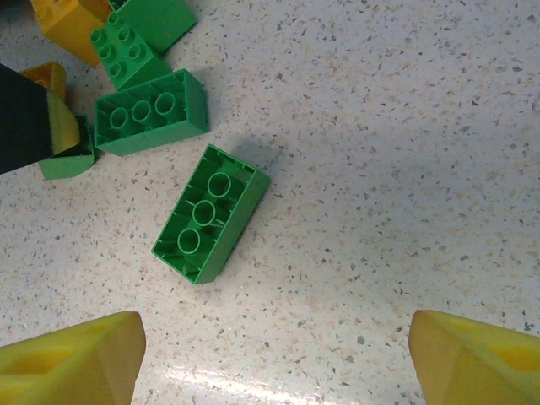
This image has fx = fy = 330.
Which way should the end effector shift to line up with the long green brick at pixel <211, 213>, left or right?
Pretty sure it's left.
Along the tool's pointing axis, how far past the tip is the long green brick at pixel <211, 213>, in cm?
Roughly 8.4 cm.
